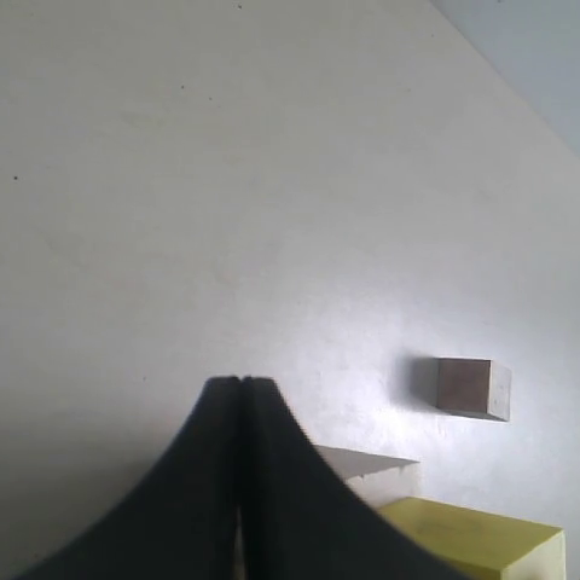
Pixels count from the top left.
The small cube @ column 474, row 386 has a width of 5.3 cm.
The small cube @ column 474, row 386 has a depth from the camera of 44.0 cm.
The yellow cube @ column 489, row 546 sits 19.2 cm from the camera.
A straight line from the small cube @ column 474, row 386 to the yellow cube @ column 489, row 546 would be 26.6 cm long.
